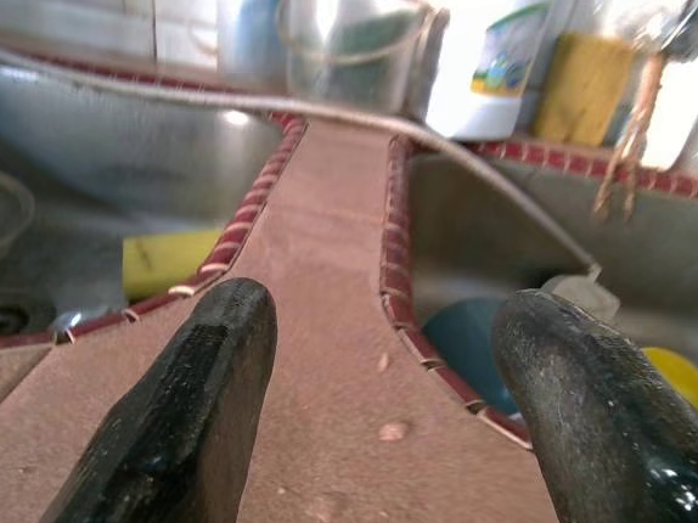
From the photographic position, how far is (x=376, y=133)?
1.285ft

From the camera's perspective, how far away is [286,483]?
0.125m

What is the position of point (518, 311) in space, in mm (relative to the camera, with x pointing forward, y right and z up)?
(95, 33, -10)

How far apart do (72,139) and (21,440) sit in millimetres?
402

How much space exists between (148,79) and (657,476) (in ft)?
1.541

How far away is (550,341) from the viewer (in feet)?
0.272

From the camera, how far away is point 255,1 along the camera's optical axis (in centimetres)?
39.7

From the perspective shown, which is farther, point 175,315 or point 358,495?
point 175,315

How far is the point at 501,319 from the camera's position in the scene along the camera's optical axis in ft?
0.337

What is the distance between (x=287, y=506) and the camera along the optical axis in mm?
120

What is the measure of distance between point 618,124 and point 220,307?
48.3 cm

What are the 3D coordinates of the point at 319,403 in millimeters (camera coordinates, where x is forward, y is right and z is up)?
(149, -9, -43)

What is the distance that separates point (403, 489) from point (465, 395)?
0.143 ft

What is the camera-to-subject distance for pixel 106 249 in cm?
46.8

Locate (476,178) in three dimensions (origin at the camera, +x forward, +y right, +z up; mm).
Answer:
(419, 109, 72)

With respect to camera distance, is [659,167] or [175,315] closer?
[175,315]

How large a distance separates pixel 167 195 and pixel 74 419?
1.217ft

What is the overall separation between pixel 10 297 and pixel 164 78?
0.229 m

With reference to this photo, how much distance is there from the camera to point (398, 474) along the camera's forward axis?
5.20 inches

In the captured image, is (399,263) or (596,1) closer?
(399,263)

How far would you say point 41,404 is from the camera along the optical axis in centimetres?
13.5

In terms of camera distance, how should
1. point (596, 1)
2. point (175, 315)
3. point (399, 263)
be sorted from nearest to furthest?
point (175, 315)
point (399, 263)
point (596, 1)

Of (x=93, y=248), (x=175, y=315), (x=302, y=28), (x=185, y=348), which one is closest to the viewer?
(x=185, y=348)
